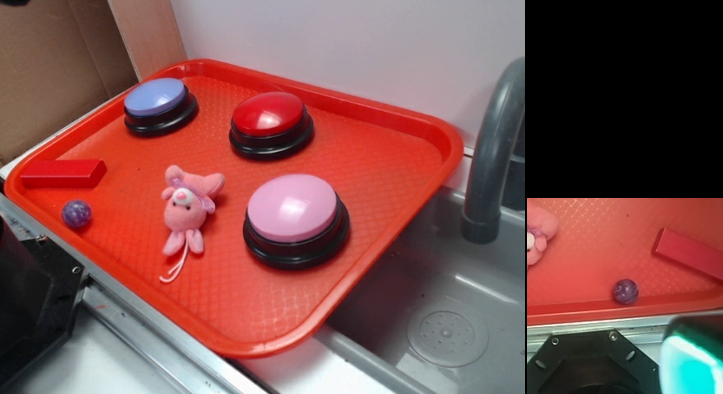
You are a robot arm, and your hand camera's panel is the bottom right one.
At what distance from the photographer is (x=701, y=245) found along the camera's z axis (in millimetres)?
301

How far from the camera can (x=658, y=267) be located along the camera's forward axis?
0.302m

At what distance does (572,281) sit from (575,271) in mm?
11

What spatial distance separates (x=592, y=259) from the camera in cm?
28.4

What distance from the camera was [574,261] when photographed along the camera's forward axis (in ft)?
0.918

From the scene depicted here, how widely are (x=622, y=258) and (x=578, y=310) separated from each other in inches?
2.91

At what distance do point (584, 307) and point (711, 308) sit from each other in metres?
0.138

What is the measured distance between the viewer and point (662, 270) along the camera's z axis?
0.303 meters

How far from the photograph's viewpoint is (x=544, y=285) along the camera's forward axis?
274 millimetres

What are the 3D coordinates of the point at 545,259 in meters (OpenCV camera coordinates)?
(-0.083, -0.038, 0.272)

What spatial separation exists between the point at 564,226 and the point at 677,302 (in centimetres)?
14.6

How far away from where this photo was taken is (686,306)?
0.302 meters

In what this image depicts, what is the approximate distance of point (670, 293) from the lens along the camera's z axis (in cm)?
30.7

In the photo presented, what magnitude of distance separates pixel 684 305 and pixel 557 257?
145 mm

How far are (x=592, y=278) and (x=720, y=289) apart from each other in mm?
142

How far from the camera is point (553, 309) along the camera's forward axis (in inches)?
10.75

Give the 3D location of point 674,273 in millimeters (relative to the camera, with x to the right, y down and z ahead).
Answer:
(55, -25, 306)

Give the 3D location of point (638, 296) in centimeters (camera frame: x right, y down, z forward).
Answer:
(1.5, 0.0, 29.9)
